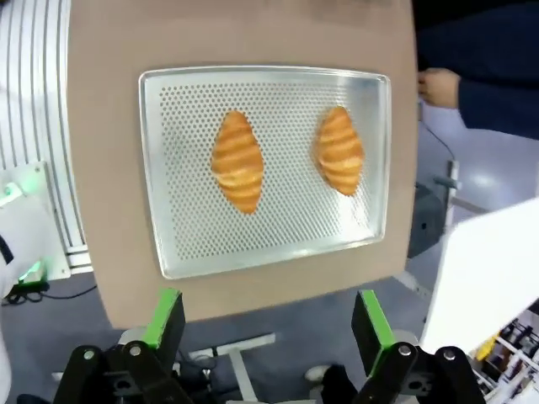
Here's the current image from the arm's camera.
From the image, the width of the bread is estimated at 71 mm.
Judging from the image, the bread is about 139 mm long.
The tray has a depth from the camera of 505 mm.
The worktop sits 393 mm from the camera.
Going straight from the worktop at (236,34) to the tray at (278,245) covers 341 mm.
